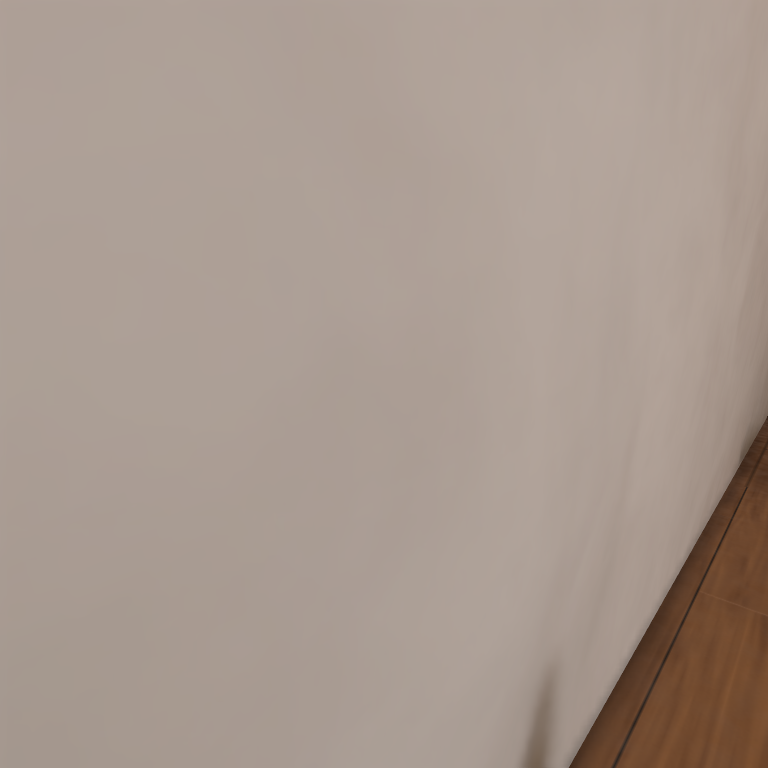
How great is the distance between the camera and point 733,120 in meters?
0.721

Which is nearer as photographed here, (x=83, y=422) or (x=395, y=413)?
(x=83, y=422)

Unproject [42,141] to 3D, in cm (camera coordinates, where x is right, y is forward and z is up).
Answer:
(-7.3, 13.3, 5.2)

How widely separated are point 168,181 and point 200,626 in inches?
5.37

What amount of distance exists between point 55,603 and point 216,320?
85 millimetres

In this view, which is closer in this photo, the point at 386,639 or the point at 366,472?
the point at 366,472

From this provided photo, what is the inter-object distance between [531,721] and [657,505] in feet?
1.309

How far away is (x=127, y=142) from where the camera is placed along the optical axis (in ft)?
0.486

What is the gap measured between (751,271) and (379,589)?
1119 mm

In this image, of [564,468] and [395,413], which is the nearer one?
[395,413]

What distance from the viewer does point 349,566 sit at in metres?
0.262

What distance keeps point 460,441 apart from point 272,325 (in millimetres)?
153

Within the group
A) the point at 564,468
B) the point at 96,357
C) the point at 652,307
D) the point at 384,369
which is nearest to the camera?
the point at 96,357

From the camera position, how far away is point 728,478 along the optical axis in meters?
1.601

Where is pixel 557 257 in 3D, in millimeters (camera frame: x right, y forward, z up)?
(106, 377, 77)

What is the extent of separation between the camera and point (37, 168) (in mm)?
133

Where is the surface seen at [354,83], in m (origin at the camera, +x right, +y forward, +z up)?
(-0.010, 0.206, 0.100)

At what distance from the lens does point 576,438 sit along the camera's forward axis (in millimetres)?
482

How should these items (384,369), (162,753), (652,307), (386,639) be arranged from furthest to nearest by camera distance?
(652,307) → (386,639) → (384,369) → (162,753)

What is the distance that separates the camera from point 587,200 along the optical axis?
0.398m

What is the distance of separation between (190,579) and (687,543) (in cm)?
120.6

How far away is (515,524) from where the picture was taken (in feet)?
1.353

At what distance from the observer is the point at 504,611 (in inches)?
16.91
